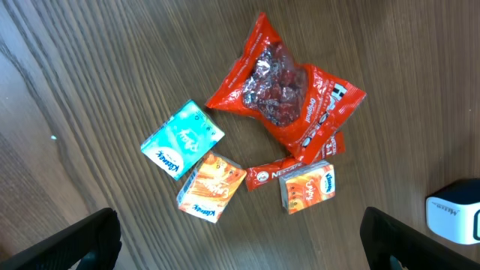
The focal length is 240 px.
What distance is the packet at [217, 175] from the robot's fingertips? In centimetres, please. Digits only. 18.3
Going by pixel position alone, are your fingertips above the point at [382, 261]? yes
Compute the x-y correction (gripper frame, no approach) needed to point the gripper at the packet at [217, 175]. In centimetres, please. left 2.5; down 9.0
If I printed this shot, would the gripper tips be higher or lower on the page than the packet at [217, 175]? lower
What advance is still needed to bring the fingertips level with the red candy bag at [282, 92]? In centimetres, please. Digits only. 18.9
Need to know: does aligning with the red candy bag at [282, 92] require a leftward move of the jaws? no
